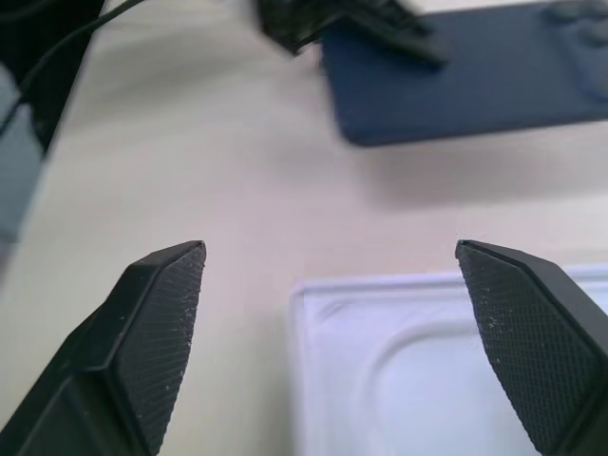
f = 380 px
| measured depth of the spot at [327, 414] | 0.14 meters |
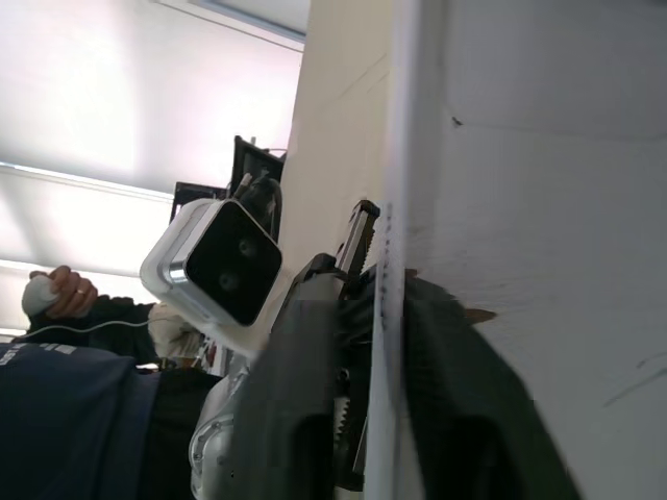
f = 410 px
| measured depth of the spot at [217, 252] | 0.17 meters |
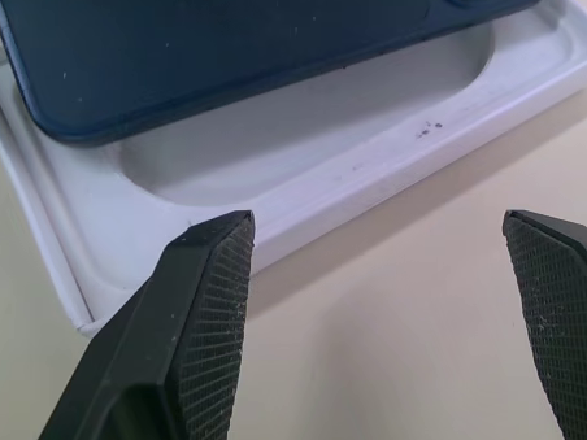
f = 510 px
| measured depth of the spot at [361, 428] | 0.13 meters |
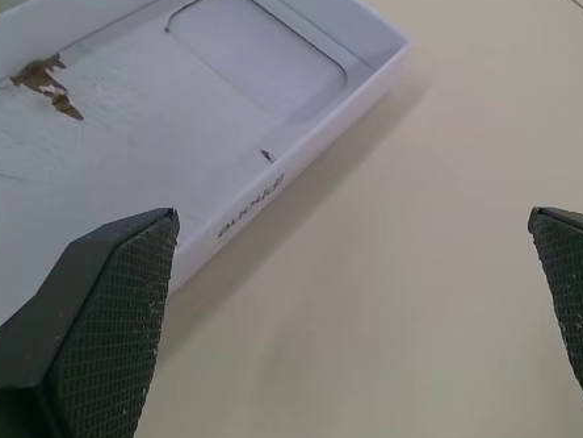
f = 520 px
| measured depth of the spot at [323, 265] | 0.18 meters |
